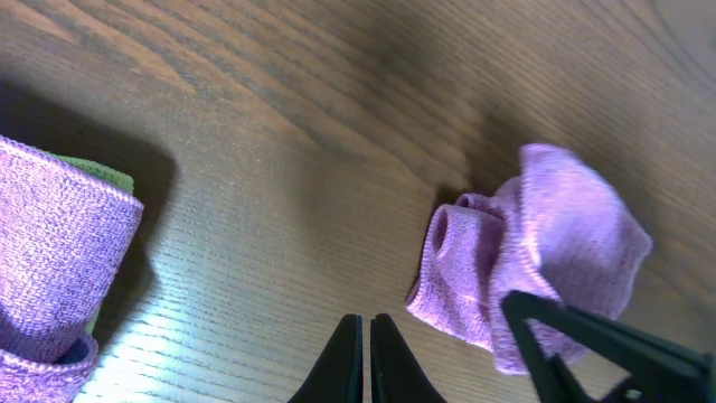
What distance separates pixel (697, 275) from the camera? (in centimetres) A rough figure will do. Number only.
34
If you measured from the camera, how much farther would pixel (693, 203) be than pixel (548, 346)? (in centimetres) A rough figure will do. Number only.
15
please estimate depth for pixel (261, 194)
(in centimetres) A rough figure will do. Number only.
21
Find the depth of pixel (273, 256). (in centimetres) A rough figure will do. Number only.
22
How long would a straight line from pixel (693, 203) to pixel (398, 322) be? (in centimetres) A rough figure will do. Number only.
31
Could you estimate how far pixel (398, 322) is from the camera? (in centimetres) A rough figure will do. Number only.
24
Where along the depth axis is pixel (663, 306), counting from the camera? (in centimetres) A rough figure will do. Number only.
32
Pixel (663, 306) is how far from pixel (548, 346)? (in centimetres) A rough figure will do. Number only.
22
